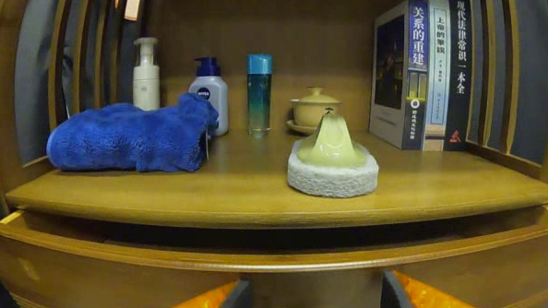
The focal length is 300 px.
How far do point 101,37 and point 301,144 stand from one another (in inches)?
12.00

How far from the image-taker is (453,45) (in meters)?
0.31

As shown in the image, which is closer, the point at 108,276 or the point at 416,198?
the point at 108,276

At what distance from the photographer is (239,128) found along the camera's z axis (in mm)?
498

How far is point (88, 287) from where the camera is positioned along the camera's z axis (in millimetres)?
131

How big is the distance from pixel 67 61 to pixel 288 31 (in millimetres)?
338

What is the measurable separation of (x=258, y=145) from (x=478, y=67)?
314 mm

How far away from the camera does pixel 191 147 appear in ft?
0.81

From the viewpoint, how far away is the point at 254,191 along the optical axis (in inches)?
8.64

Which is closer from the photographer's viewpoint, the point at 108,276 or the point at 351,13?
the point at 108,276

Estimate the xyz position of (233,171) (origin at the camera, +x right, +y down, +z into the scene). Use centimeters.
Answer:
(-3.6, 1.7, 26.8)

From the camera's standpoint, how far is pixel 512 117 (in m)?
0.26

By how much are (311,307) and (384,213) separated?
0.09 m

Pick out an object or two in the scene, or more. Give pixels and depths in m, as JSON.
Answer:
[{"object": "worktop", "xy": [269, 193], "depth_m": 0.215}]

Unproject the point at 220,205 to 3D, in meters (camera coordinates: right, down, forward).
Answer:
(-0.035, 0.038, 0.194)

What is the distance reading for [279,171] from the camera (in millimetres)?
265

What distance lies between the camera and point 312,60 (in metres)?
0.47

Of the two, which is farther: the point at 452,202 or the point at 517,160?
the point at 517,160
